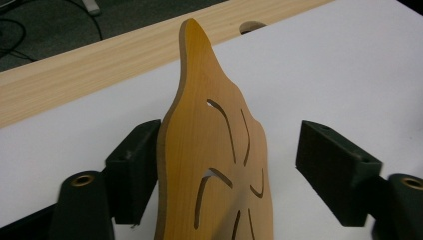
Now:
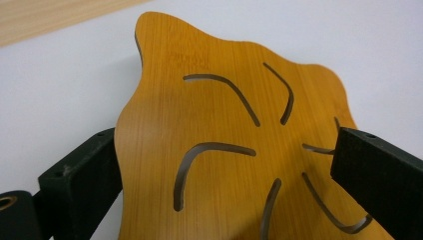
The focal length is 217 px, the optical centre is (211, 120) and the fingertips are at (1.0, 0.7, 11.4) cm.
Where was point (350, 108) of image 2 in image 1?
[268, 164]
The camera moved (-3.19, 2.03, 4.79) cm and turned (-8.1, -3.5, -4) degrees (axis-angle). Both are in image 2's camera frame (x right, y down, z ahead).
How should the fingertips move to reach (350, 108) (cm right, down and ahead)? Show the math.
In image 1: (268, 164)
Lens distortion: small
Without the rotation = (268, 164) rotated by (8.1, 3.5, 4) degrees = (279, 138)
Disparity in x = 279 - 350 = -71 px
Pixels from centre = 279 - 211 = 68 px
Depth = (focal length × move right - pixels from centre × move ahead) / disparity = (217 × (-3.19) - 68 × 4.79) / (-71) = (-692.23 - 325.72) / (-71) = -1017.95 / (-71) = 14.3 cm
Right of the camera = (x - centre x) × depth / focal length = (350 - 211) × 14.3 / 217 = 9.2 cm
Down from the camera = (y - centre y) × depth / focal length = (108 - 120) × 14.3 / 217 = -0.8 cm
From the fingertips = (right, down, depth) - fingertips = (9.2, -0.8, 14.3) - (1.0, 0.7, 11.4) = (8.2, -1.5, 2.9) cm
Would closing now pinch that exact spot? no
